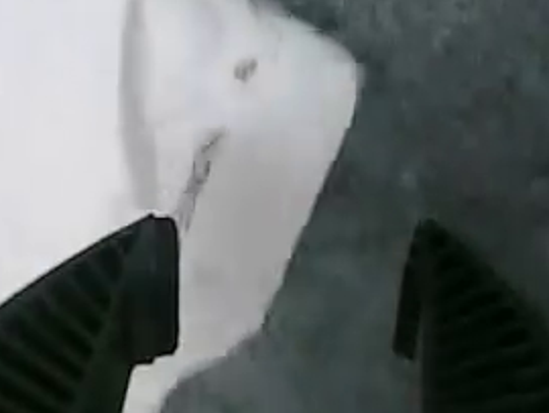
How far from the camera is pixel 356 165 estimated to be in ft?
0.644

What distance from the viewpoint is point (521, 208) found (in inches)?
8.21

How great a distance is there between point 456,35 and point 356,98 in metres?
0.027

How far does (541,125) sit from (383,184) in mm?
40

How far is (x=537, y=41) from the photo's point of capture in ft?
0.671

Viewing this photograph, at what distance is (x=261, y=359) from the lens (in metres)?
0.195

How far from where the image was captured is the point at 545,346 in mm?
104

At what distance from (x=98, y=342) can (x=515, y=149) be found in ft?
0.420

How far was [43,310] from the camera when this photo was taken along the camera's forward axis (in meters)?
0.108

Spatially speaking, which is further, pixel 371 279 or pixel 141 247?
pixel 371 279

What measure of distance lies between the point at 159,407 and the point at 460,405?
105 millimetres

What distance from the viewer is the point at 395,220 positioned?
0.657 ft

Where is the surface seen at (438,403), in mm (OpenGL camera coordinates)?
(17, -20, -97)

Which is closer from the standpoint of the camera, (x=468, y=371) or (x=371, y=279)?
(x=468, y=371)

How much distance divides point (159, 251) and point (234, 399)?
7.8 centimetres

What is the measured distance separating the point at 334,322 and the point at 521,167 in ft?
0.179

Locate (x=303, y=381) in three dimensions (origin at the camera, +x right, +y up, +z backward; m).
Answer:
(0.006, -0.036, -0.199)

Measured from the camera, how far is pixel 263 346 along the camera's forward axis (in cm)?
19.5

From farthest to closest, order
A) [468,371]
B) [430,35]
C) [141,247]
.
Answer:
[430,35]
[141,247]
[468,371]

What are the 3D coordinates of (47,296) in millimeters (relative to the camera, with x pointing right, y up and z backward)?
(-27, -11, -110)

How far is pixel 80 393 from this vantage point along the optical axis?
9.8cm

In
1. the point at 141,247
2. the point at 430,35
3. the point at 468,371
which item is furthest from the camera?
the point at 430,35
